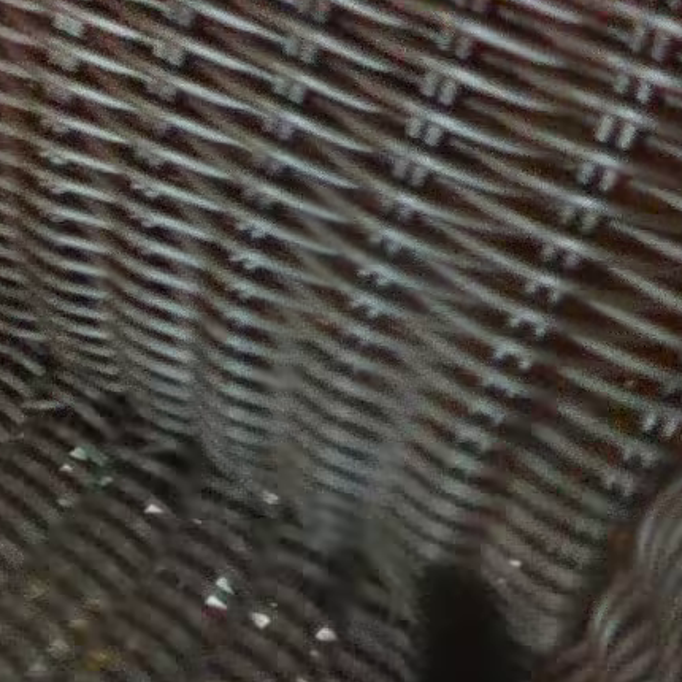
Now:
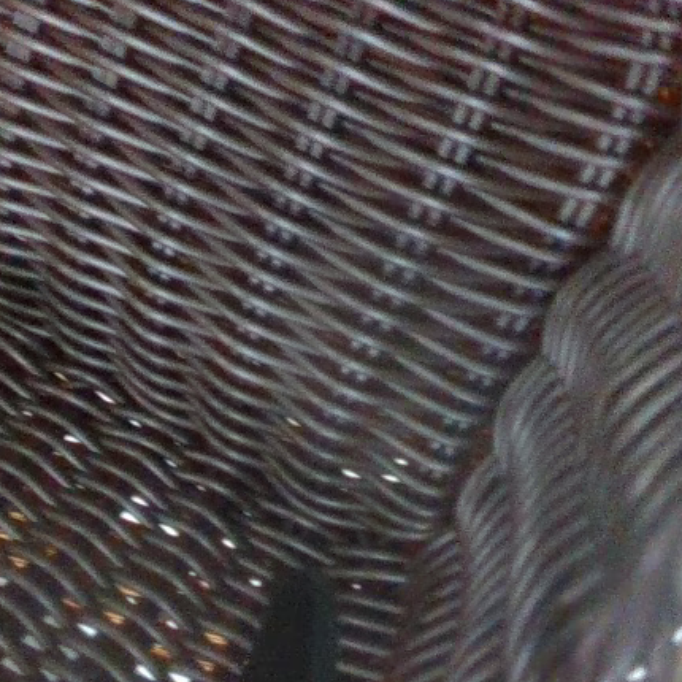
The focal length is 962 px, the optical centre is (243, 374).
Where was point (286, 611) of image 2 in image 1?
on the gripper
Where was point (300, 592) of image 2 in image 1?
on the gripper
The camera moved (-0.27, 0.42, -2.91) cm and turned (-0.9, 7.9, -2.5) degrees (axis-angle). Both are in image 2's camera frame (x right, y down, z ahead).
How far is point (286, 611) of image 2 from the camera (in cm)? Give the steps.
Match in image 1: it moves with the camera, so can't triangulate
Depth by eye ≈ 11.0 cm
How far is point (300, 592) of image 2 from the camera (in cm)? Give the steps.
Match in image 1: it moves with the camera, so can't triangulate
Depth by eye ≈ 11.5 cm
